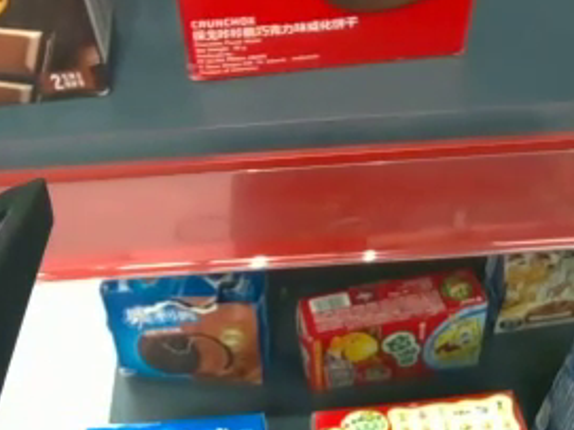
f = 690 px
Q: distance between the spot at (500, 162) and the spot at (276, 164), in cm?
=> roughly 7.9 cm
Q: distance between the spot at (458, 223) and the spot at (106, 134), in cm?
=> roughly 13.5 cm
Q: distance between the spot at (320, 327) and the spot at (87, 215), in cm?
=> roughly 34.4 cm
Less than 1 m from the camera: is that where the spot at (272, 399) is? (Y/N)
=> Y
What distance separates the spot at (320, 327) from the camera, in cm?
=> roughly 57.1 cm
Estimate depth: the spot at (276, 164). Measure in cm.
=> roughly 25.0 cm
